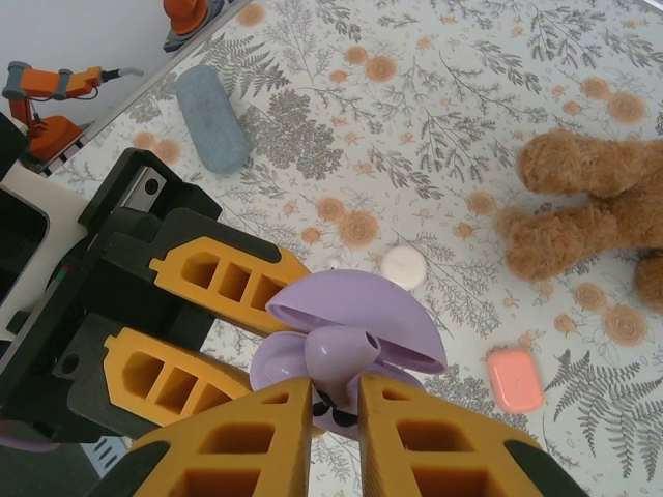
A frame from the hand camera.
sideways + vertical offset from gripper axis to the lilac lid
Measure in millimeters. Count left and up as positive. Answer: -3, 19
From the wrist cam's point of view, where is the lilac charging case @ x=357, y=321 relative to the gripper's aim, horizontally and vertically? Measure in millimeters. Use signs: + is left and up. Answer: -5, 15
